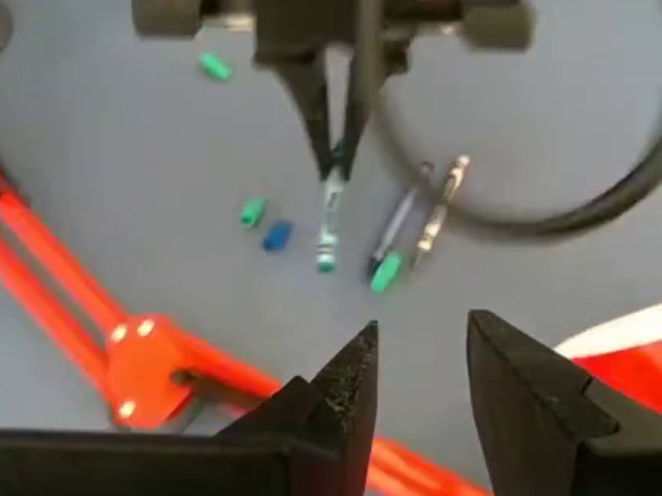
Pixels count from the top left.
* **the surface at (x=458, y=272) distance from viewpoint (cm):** 31
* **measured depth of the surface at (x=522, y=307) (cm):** 30
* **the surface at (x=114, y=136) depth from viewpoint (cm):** 37
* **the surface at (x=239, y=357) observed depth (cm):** 29
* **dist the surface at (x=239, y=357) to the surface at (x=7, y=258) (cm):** 13
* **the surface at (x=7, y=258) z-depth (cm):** 28
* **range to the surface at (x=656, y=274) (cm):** 30
